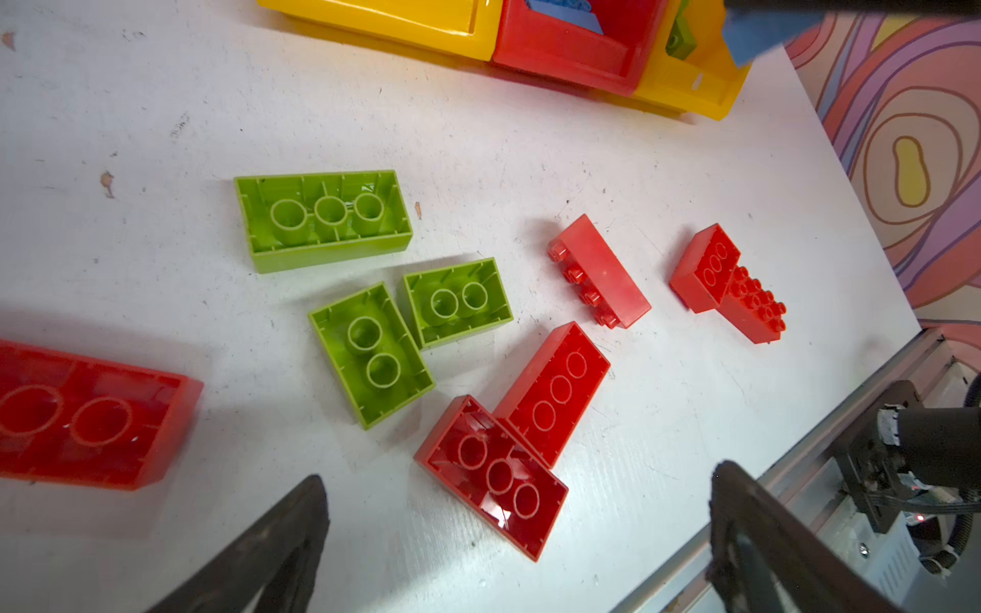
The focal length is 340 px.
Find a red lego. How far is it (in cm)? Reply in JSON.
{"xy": [471, 454], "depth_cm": 14.8}
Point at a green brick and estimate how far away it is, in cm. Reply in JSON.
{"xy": [335, 215], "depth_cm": 15.3}
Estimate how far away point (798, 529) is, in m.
0.064
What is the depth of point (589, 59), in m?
0.233
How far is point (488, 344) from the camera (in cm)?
18.6
